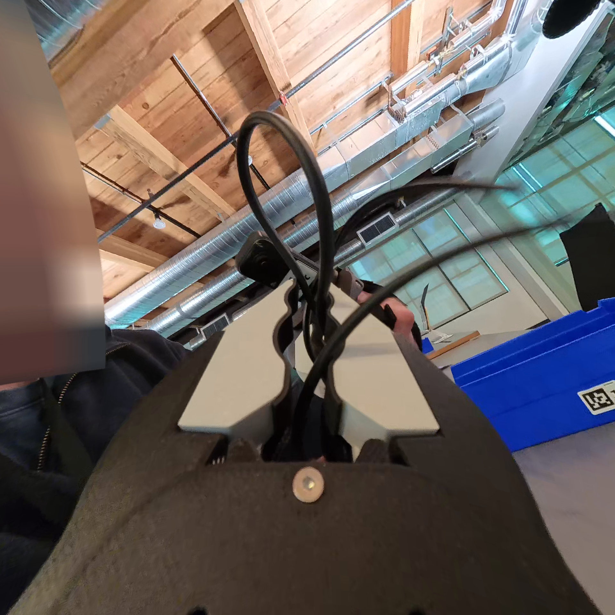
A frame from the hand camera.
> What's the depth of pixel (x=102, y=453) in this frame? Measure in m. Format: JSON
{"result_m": 0.25}
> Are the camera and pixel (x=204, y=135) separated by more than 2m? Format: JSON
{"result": true}
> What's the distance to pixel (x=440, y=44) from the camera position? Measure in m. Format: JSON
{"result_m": 2.72}
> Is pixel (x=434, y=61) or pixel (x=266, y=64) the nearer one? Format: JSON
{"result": "pixel (x=266, y=64)"}
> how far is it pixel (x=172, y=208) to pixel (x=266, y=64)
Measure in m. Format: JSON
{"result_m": 1.87}
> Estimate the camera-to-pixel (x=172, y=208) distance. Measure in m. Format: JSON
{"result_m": 3.13}
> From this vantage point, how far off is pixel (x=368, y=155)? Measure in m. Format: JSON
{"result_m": 2.93}
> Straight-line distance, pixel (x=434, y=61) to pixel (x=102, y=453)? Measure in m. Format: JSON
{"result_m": 3.68}
